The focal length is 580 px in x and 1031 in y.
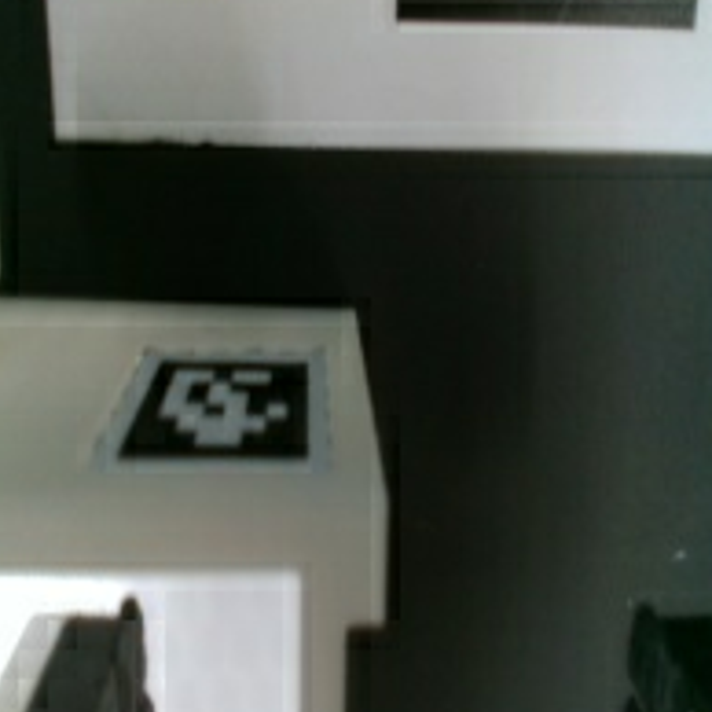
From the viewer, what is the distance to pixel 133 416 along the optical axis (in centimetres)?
6.6

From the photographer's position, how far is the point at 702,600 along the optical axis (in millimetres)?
111

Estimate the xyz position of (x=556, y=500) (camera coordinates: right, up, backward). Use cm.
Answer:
(3.6, -1.5, -10.5)

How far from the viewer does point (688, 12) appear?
93mm

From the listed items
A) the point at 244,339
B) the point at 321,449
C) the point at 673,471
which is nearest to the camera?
the point at 321,449

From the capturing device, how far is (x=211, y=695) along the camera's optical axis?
0.342 ft

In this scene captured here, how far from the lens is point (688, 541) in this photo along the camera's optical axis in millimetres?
109

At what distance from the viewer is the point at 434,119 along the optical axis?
93mm

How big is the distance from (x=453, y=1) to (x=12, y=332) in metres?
0.071

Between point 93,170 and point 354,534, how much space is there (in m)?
0.059

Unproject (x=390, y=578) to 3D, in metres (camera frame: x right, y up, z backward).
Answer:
(0.006, -0.023, -0.105)

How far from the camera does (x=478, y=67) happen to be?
9.2 centimetres

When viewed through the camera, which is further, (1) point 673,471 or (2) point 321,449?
(1) point 673,471

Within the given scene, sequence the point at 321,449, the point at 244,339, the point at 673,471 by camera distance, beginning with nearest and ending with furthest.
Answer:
1. the point at 321,449
2. the point at 244,339
3. the point at 673,471

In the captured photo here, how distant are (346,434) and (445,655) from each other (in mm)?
54

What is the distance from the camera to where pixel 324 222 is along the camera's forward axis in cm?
9.4

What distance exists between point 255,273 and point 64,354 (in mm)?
29

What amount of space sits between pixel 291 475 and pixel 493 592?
0.061 metres

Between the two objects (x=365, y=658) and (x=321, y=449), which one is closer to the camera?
(x=321, y=449)

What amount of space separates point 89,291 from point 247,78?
0.032 m

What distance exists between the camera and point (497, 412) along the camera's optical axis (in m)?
0.102

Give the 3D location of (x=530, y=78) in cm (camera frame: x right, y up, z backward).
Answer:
(2.8, 2.5, -9.3)
